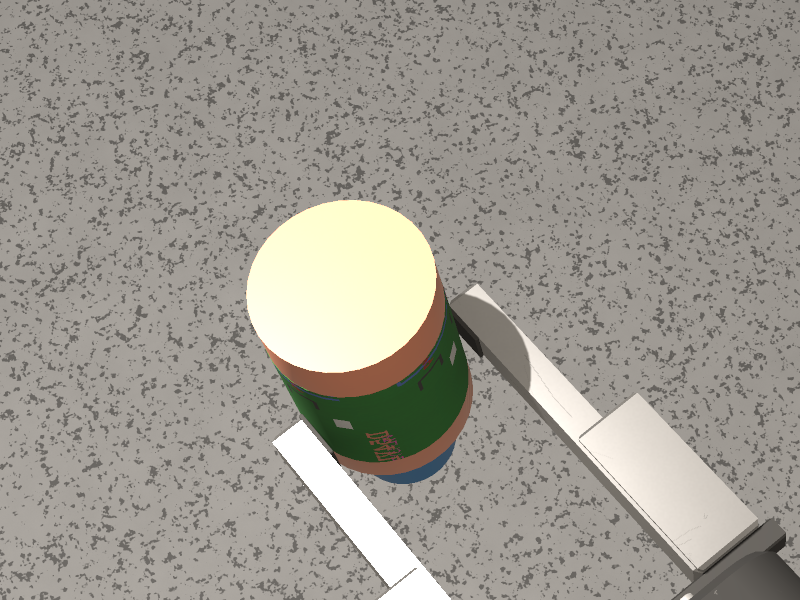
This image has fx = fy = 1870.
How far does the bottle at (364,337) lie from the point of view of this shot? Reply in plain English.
I'd say 454 mm.
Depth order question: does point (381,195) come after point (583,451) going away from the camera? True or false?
True.
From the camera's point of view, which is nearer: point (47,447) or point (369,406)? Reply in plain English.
point (369,406)
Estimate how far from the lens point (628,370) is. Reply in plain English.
1565 mm or so.
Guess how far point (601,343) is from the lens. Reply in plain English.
Roughly 1576 mm from the viewpoint.
